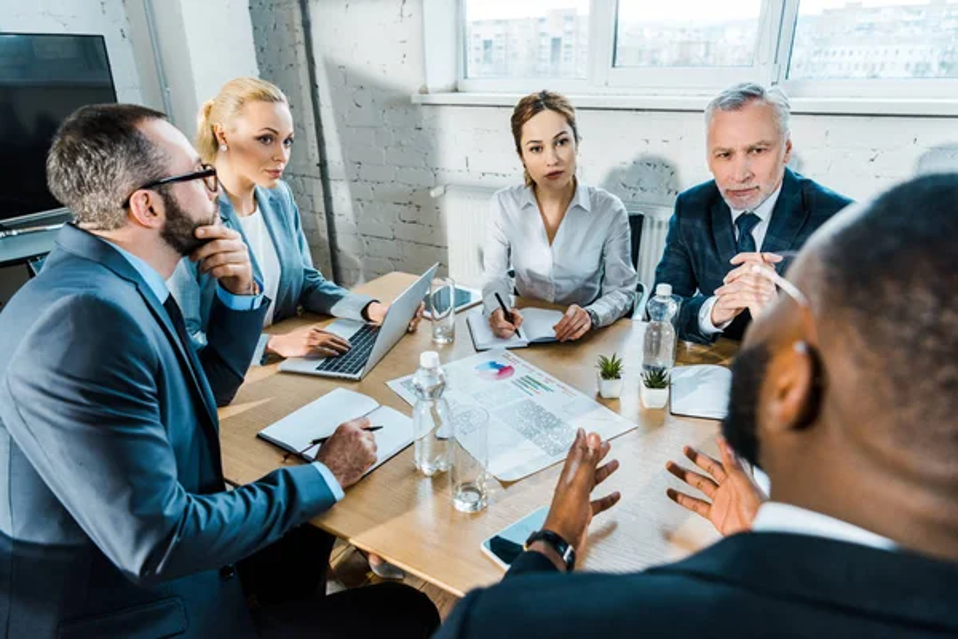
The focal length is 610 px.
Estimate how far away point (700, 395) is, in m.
1.403
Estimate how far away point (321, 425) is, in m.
1.308
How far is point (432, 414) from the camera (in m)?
1.178
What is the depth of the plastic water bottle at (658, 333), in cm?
152.1
